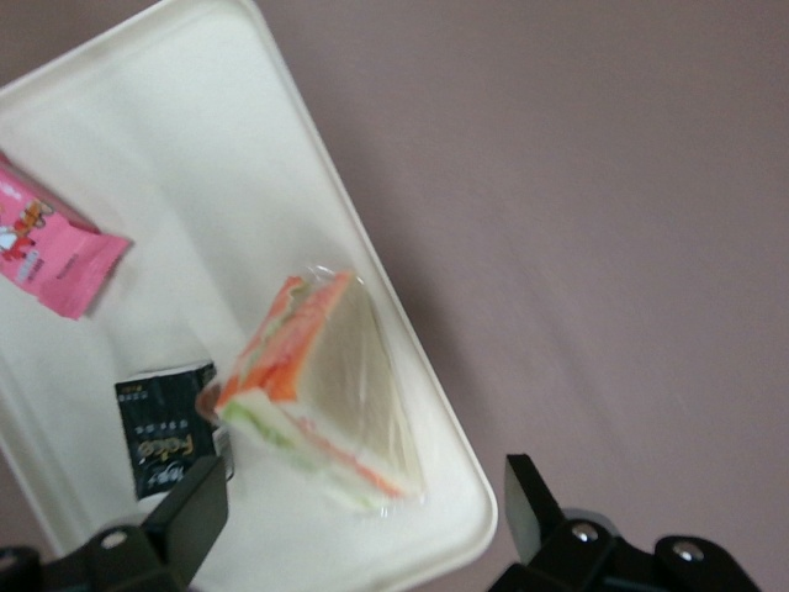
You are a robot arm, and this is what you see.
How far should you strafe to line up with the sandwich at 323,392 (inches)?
left by 0.9 in

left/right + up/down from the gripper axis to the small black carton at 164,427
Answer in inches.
left by 5.0 in and down by 1.5 in

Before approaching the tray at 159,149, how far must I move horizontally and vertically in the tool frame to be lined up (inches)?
left by 5.5 in and up by 4.9 in

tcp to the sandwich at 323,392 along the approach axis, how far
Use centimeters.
approx. 4.9 cm

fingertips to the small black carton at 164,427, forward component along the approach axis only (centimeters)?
approx. 11.3 cm

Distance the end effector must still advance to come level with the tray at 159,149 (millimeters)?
approx. 154 mm

